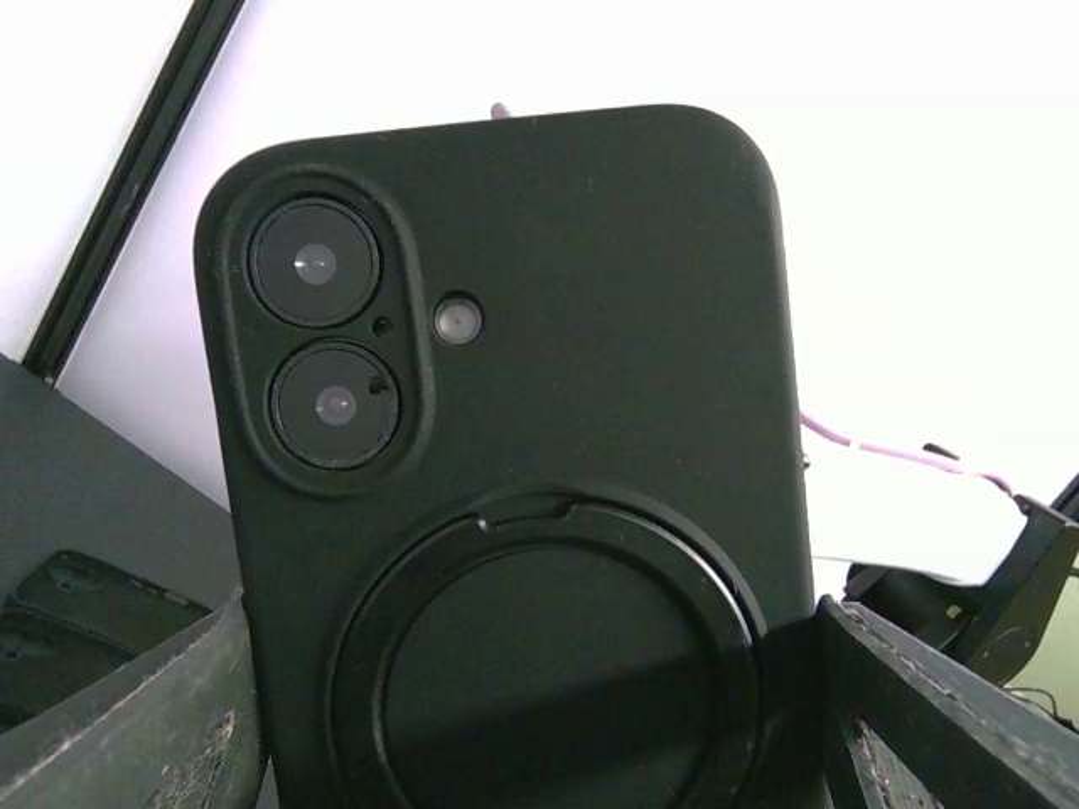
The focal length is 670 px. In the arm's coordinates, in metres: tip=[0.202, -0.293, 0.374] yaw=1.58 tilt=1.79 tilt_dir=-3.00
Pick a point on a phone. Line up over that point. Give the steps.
Phone: pixel (499, 337)
Spot straight below the gripper: (546, 637)
Gap right in the image ≈ -0.028 m
Gap up in the image ≈ 0.002 m
Image right, in the arm's axes = (cos(yaw), sin(yaw)) = (cos(1.58), sin(1.58)) = (-0.009, 1.000)
Image up, in the arm's axes = (-sin(yaw), cos(yaw)) = (-1.000, -0.009)
Move = gap right × image right + gap up × image up = -0.028 × (-0.009, 1.000) + 0.002 × (-1.000, -0.009) = (-0.002, -0.028) m
Target = tip + move = (0.202, -0.293) + (-0.002, -0.028) = (0.200, -0.321) m
Length of the move = √((-0.002)² + (-0.028)²) = 0.028 m
Lined up already (within 0.02 m)? 0.028 ≥ 0.02, so no
